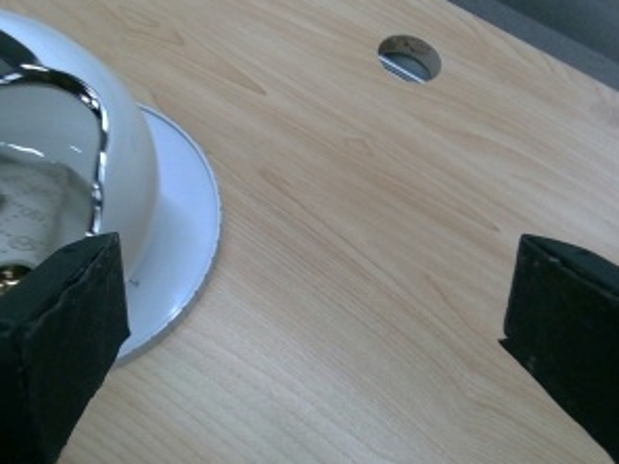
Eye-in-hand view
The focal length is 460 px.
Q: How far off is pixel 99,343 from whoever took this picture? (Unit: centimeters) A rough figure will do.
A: 8 cm
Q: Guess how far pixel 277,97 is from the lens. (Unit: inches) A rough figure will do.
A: 12 in
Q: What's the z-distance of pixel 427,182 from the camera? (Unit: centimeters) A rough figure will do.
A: 30 cm
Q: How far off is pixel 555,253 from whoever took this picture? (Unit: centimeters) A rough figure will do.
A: 8 cm
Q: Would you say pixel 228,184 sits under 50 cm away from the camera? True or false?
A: true
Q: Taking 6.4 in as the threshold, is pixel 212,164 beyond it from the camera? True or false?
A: true
